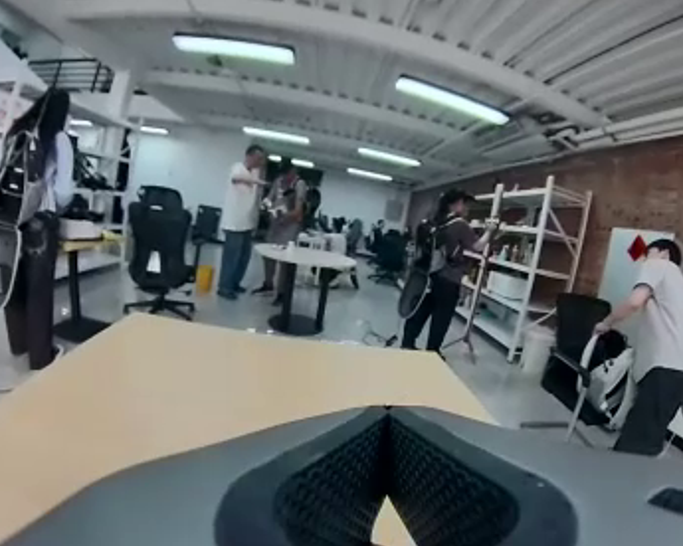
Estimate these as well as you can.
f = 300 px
Question: Which is nearer to the camera, would you say: the surface at (491, 315) or the surface at (555, 137)? Tell me briefly.
Answer: Closer: the surface at (555, 137)

Question: Which is nearer to the camera, would you say: the surface at (161, 147) or the surface at (161, 20)? Tell me briefly.
Answer: Closer: the surface at (161, 20)

Question: Which is nearer to the camera, would you say: the surface at (503, 329) or the surface at (600, 70)? Tell me briefly.
Answer: Closer: the surface at (600, 70)

Question: The surface at (254, 307) — depth in feet? Tell me briefly.
Answer: About 10.7 feet from the camera.

Question: How far is the surface at (555, 137) from the surface at (600, 70) in feet? Tell me briefly.
Answer: It comes to 3.3 feet.

